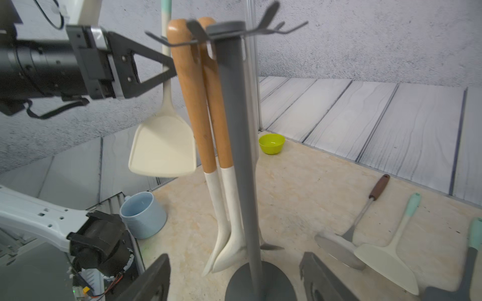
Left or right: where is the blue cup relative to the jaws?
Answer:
Left.
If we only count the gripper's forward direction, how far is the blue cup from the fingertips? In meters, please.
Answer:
0.271m.
